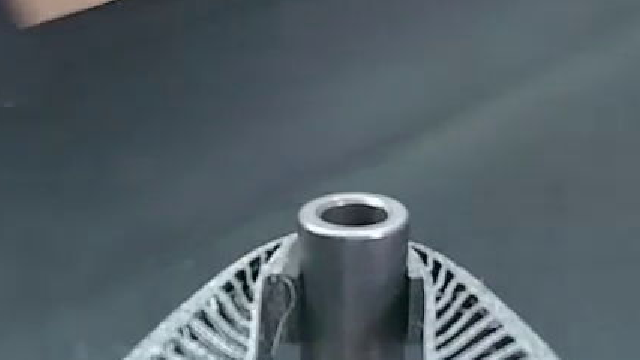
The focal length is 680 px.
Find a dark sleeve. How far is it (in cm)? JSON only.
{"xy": [351, 320], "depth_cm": 11.9}
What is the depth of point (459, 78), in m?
0.464
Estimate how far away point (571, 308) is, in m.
0.378
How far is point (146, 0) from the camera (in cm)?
47.3
